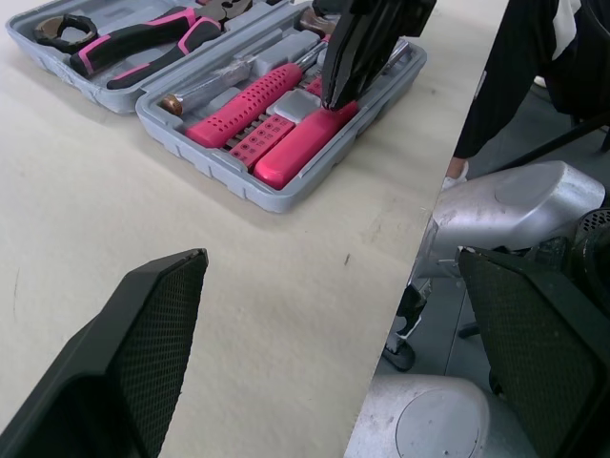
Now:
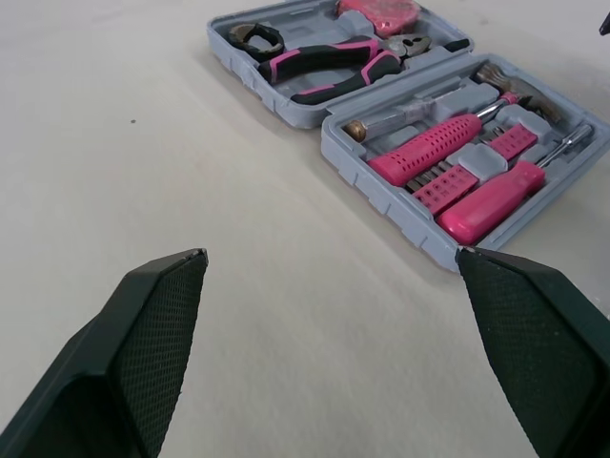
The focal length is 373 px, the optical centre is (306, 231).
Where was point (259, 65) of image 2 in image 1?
[70, 58]
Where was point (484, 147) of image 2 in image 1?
[300, 91]
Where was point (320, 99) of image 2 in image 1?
[136, 80]
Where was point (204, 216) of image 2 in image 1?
[35, 219]
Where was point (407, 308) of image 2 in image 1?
[238, 254]
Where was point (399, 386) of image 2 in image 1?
[233, 321]
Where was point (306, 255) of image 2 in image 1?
[140, 230]
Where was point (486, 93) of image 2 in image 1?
[306, 40]
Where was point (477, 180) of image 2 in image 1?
[292, 124]
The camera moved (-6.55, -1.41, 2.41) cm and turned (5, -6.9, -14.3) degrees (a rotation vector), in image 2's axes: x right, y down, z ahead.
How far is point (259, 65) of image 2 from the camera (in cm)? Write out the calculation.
In image 1: (70, 58)
Lens distortion: small
With the camera's turn undone = (70, 58) rotated by (-5, 6.9, 14.3) degrees = (176, 62)
Disparity in x = 176 − 259 = -83 px
Pixels from centre = 176 − 306 = -130 px
Depth = (focal length × move right − pixels from centre × move ahead) / disparity = (373 × (-6.55) − (-130) × 2.41) / (-83) = (-2443.15 − (-313.3)) / (-83) = -2129.85 / (-83) = 25.7 cm
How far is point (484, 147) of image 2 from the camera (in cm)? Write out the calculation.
In image 1: (300, 91)
Lens distortion: small
With the camera's turn undone = (300, 91) rotated by (-5, 6.9, 14.3) degrees = (374, 134)
Disparity in x = 374 − 484 = -110 px
Pixels from centre = 374 − 306 = 68 px
Depth = (focal length × move right − pixels from centre × move ahead) / disparity = (373 × (-6.55) − 68 × 2.41) / (-110) = (-2443.15 − 163.88) / (-110) = -2607.03 / (-110) = 23.7 cm
